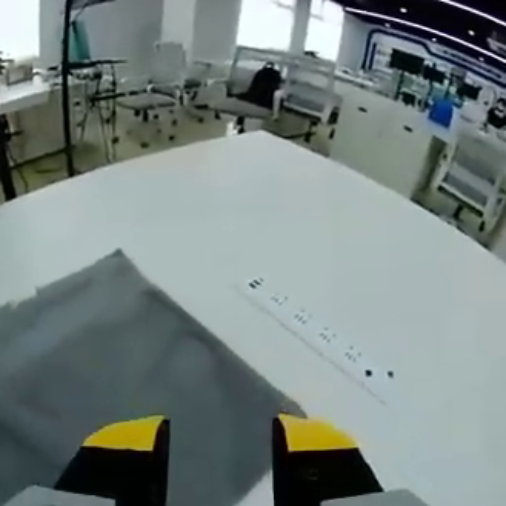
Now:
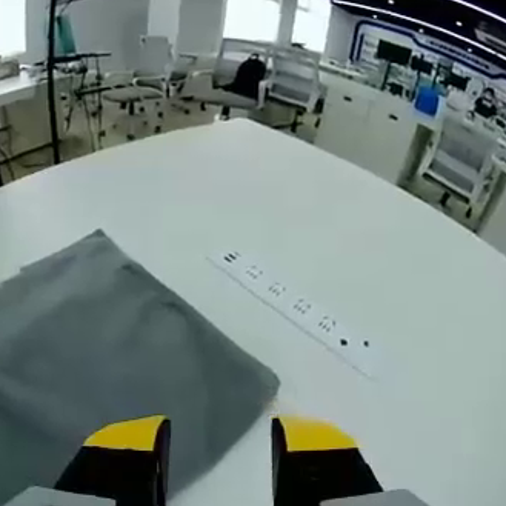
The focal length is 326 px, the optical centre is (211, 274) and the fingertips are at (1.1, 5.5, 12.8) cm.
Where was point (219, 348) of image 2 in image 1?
[244, 381]
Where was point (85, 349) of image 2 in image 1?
[106, 380]
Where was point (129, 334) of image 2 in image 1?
[152, 365]
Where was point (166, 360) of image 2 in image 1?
[190, 394]
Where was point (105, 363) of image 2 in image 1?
[126, 395]
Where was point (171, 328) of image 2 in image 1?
[195, 360]
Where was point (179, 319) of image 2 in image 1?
[203, 350]
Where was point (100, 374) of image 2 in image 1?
[122, 407]
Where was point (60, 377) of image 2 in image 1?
[80, 409]
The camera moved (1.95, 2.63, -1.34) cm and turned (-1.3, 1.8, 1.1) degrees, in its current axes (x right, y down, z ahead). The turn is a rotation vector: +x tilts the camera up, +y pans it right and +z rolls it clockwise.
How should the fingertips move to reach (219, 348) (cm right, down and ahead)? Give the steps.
In image 1: (244, 381)
Lens distortion: too large to triangulate
Estimated depth ~ 36.6 cm
Right of the camera ~ 0.9 cm
Down from the camera ~ 8.5 cm
Offset = (right, down, depth) - fingertips = (0.9, 8.5, 36.6) - (1.1, 5.5, 12.8) = (-0.2, 3.0, 23.8) cm
Between the fingers? no
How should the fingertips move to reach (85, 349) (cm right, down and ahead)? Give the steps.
In image 1: (106, 380)
Lens distortion: too large to triangulate
Estimated depth ~ 34.6 cm
Right of the camera ~ -14.5 cm
Down from the camera ~ 8.7 cm
Offset = (right, down, depth) - fingertips = (-14.5, 8.7, 34.6) - (1.1, 5.5, 12.8) = (-15.6, 3.2, 21.8) cm
Between the fingers? no
